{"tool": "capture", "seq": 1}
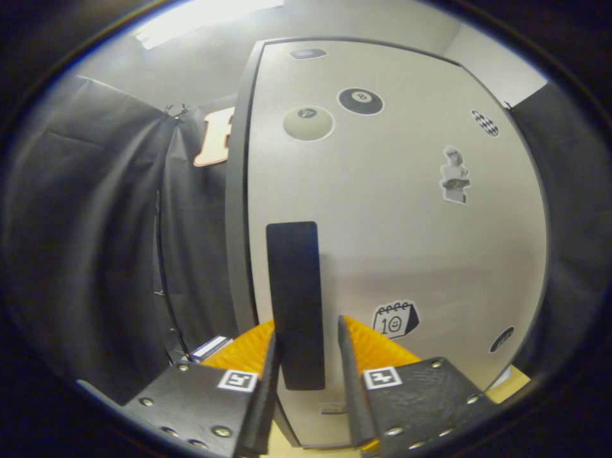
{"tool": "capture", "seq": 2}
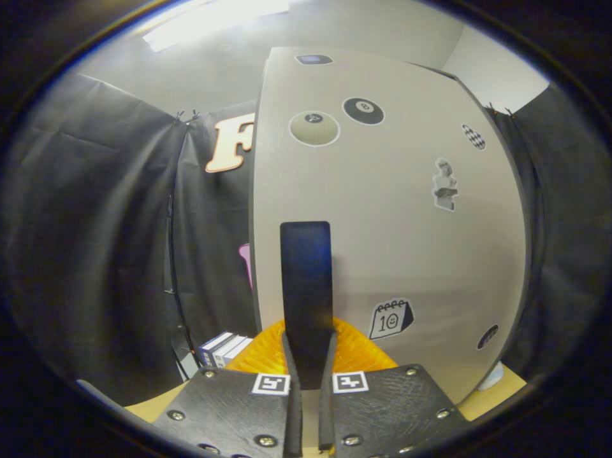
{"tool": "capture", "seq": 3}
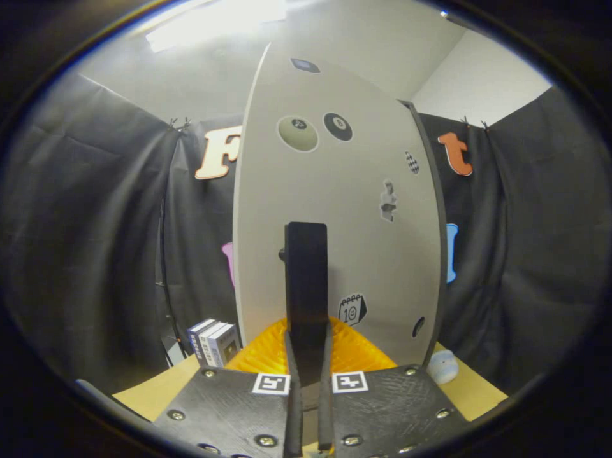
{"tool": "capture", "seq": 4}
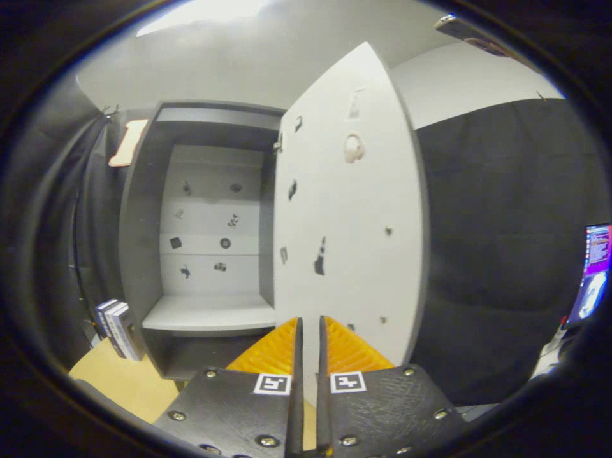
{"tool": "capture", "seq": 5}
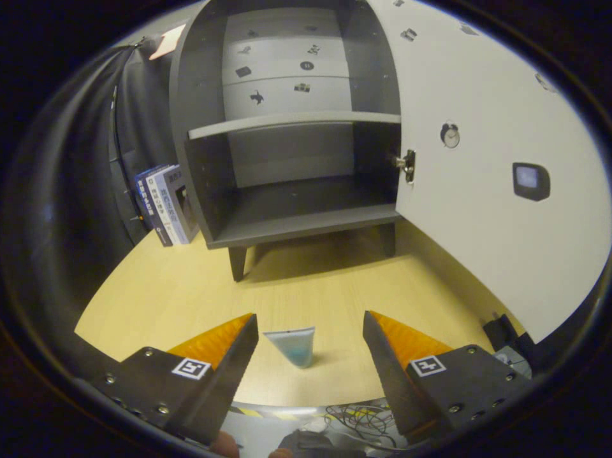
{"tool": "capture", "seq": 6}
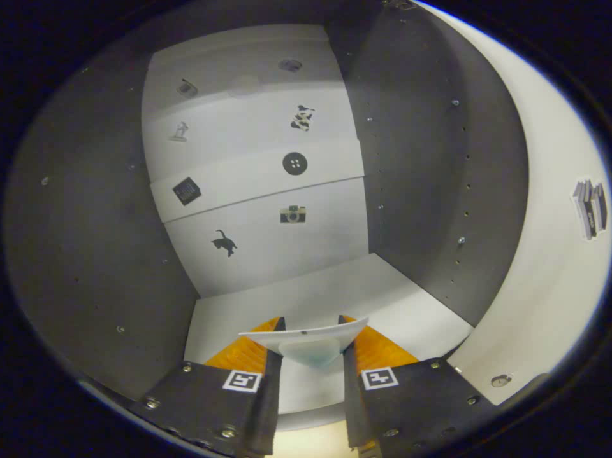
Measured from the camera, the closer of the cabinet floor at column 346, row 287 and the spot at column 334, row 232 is the cabinet floor at column 346, row 287.
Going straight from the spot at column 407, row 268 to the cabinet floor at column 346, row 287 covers 10.2 cm.
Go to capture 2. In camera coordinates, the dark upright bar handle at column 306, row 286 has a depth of 11.1 cm.
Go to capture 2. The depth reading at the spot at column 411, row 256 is 16.0 cm.
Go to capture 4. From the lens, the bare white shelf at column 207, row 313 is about 46.4 cm away.
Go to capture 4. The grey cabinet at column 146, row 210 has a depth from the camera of 43.3 cm.
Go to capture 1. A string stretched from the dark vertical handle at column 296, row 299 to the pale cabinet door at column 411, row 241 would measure 9.0 cm.
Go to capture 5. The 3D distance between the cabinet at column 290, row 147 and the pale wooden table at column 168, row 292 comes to 53.0 cm.
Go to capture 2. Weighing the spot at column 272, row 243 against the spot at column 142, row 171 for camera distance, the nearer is the spot at column 272, row 243.
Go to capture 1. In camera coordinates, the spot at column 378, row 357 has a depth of 7.3 cm.
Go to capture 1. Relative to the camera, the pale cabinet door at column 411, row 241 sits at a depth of 13.3 cm.
